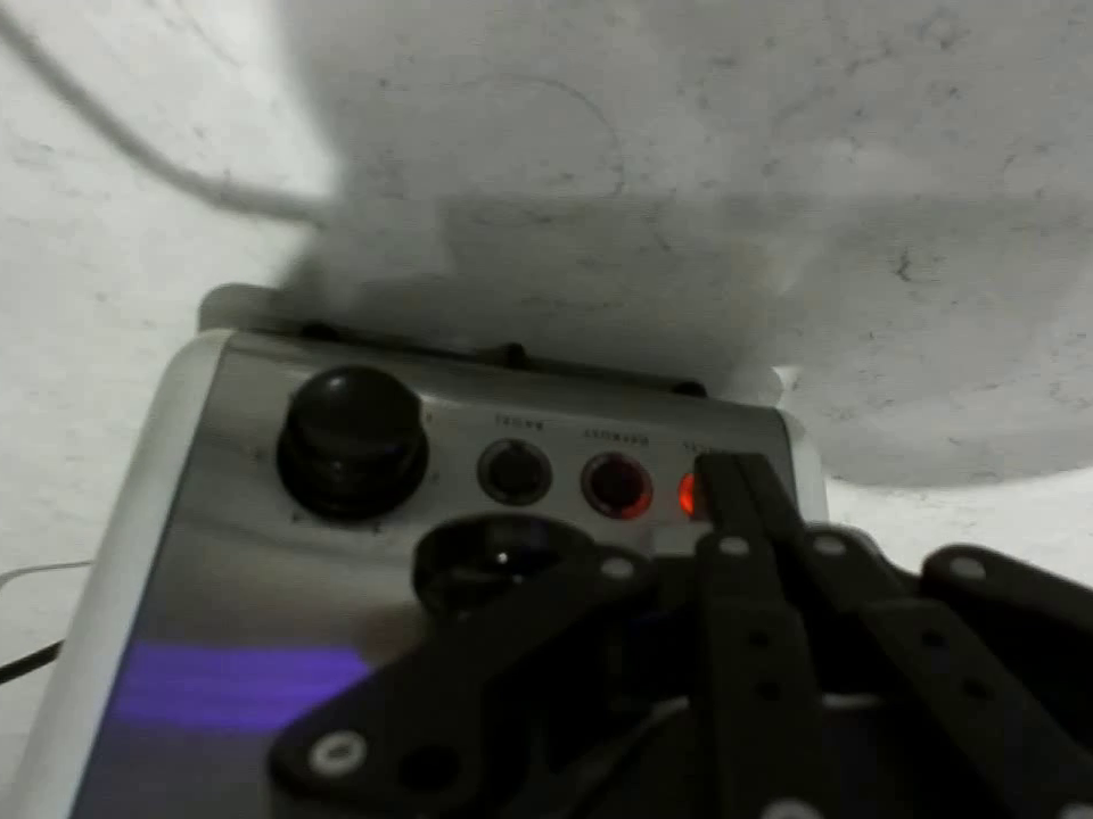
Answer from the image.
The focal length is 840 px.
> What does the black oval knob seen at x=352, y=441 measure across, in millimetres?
Something like 28 mm.
